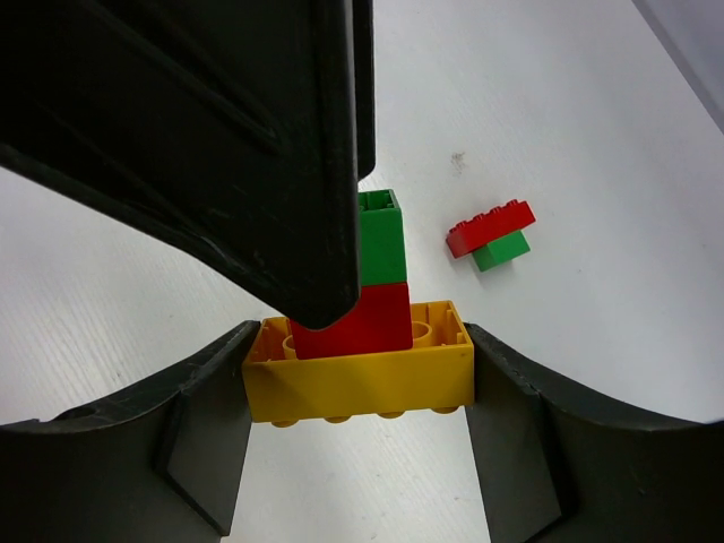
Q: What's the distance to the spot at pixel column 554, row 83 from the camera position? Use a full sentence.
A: The distance between the lens and the spot at pixel column 554, row 83 is 41.1 cm.
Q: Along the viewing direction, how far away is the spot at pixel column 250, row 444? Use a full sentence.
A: The spot at pixel column 250, row 444 appears at a camera distance of 32.0 cm.
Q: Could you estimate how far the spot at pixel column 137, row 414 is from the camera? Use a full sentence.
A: Looking through the camera, the spot at pixel column 137, row 414 is about 7.3 cm away.
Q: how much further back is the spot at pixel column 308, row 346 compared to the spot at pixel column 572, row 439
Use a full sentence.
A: The spot at pixel column 308, row 346 is farther from the camera than the spot at pixel column 572, row 439 by 5.3 cm.
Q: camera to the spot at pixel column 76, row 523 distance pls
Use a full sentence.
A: The spot at pixel column 76, row 523 is at a depth of 5.8 cm.
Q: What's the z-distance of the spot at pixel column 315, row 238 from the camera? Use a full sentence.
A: In camera coordinates, the spot at pixel column 315, row 238 has a depth of 7.2 cm.
